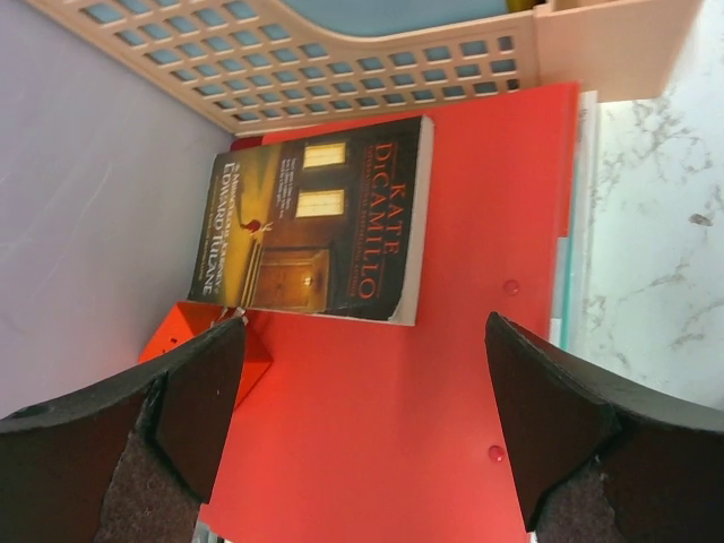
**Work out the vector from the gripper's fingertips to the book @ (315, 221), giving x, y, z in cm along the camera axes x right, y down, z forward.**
(-3.5, -5.4, 15.4)

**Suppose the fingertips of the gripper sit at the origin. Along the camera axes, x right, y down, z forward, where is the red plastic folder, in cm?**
(-0.3, 8.6, 12.5)

